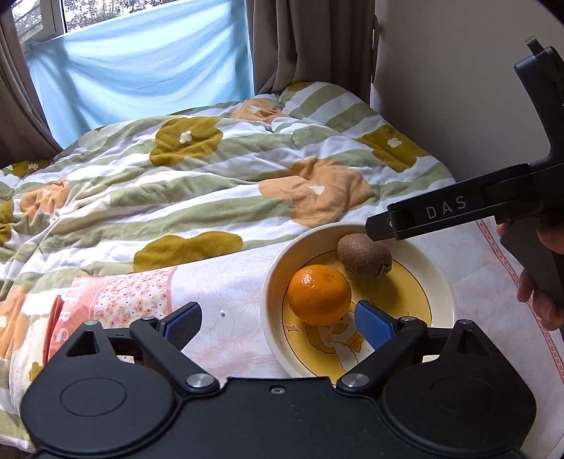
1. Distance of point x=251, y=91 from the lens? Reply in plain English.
Point x=251, y=91 sits 123.7 centimeters from the camera.
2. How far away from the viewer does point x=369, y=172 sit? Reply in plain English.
In camera coordinates, point x=369, y=172 has a depth of 68.6 centimeters.
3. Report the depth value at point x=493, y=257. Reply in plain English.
The estimated depth of point x=493, y=257 from the camera is 29.6 centimeters.
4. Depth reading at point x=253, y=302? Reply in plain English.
Relative to the camera, point x=253, y=302 sits at a depth of 27.3 centimeters.
